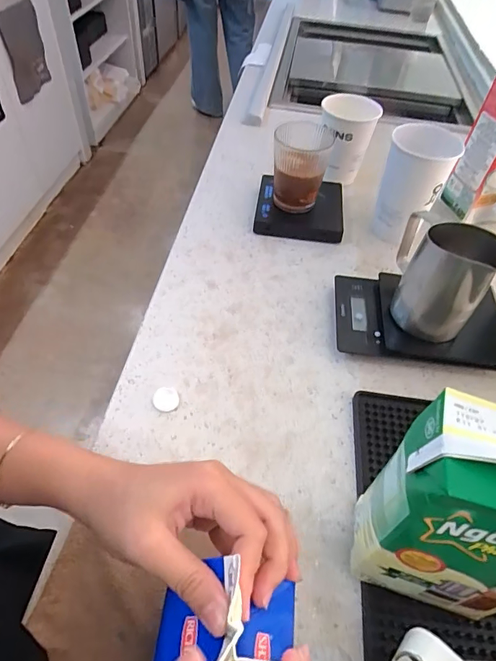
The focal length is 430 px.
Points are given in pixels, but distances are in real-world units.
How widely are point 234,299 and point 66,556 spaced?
0.990ft

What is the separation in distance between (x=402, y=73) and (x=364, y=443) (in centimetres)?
136.8

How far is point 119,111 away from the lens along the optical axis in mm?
2208

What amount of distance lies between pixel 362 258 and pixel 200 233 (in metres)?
0.217

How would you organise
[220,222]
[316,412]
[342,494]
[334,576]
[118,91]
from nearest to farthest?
[334,576] < [342,494] < [316,412] < [220,222] < [118,91]

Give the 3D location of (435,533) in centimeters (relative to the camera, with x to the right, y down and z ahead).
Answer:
(10.4, 11.3, 23.8)

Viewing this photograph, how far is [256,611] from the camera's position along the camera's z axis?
8.54 inches

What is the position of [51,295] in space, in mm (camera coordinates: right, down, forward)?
(-666, -119, 1460)

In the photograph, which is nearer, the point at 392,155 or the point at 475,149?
the point at 392,155

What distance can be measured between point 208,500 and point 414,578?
16.3 cm

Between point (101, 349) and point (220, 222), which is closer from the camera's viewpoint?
point (220, 222)

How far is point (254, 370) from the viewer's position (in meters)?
0.445

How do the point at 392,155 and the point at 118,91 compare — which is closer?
the point at 392,155

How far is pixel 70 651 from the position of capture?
28.9 cm

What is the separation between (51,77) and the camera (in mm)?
1576

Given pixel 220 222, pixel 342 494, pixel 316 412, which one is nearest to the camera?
pixel 342 494

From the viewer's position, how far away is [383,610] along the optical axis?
31.8 centimetres

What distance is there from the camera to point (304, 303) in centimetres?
51.2

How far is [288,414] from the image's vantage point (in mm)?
417

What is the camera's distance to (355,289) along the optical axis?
50.7cm

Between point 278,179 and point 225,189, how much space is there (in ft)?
0.355

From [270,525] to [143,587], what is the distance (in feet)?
0.481

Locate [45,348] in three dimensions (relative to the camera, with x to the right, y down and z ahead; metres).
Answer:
(-0.632, 0.057, 1.345)
